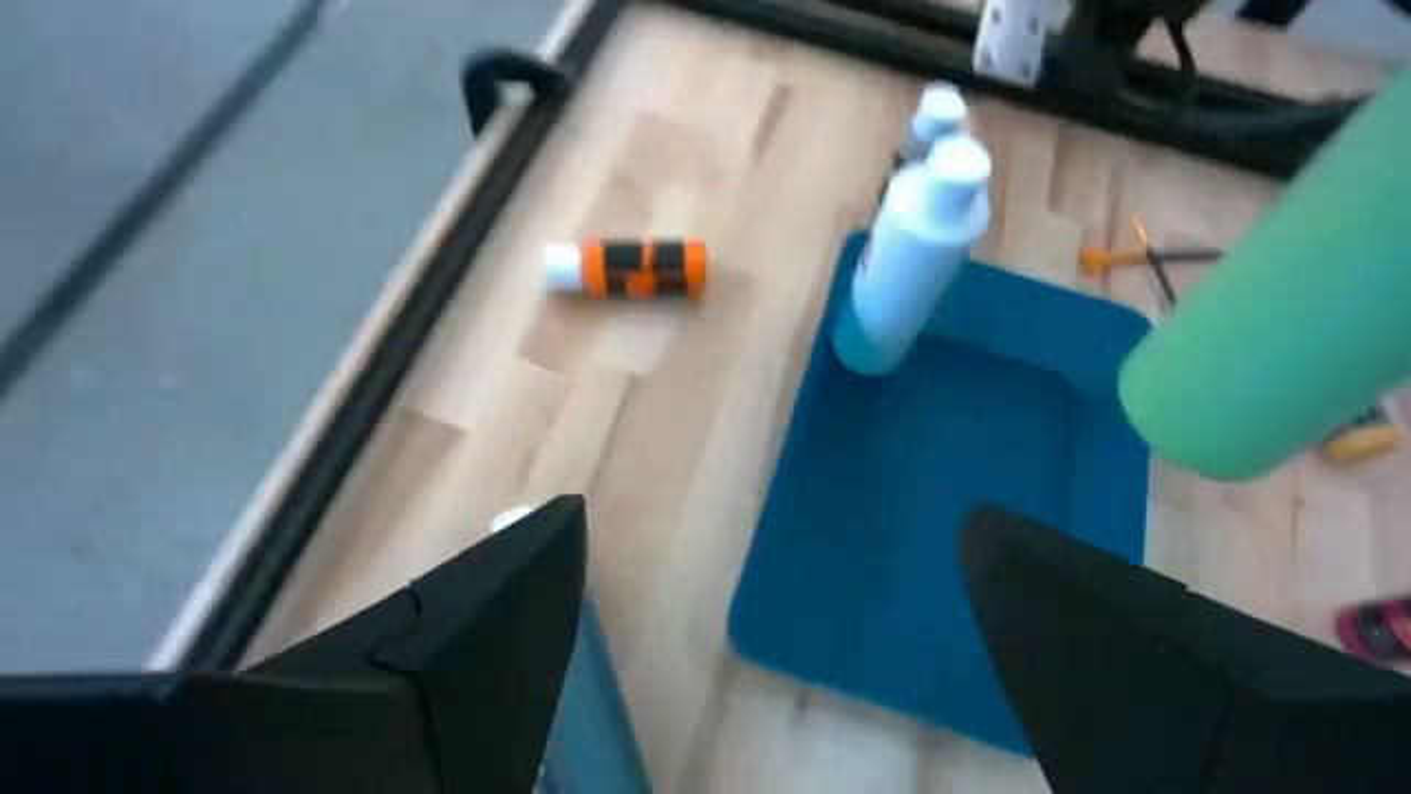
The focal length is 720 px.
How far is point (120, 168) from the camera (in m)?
1.525
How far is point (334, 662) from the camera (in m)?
0.060
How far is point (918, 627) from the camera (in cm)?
38.6
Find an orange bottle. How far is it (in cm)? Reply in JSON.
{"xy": [629, 265], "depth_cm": 43.6}
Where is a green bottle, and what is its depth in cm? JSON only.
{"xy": [1290, 312], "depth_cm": 14.0}
